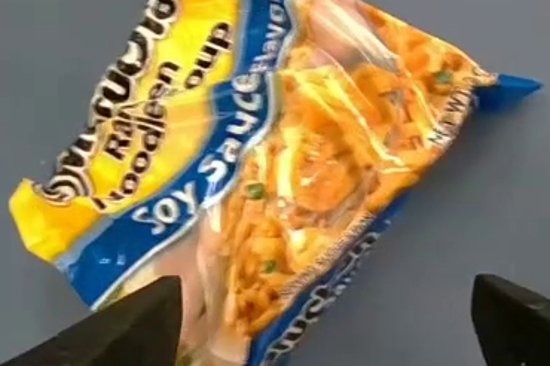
<question>Where does the yellow-and-blue Maruchan noodle packet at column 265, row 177 sit laterally compared with the fingertips? (Unit: mm)</question>
<answer>Left 17 mm.</answer>
<question>How much reach is still needed along the approach axis to get level with the yellow-and-blue Maruchan noodle packet? (Unit: mm)</question>
<answer>16 mm.</answer>
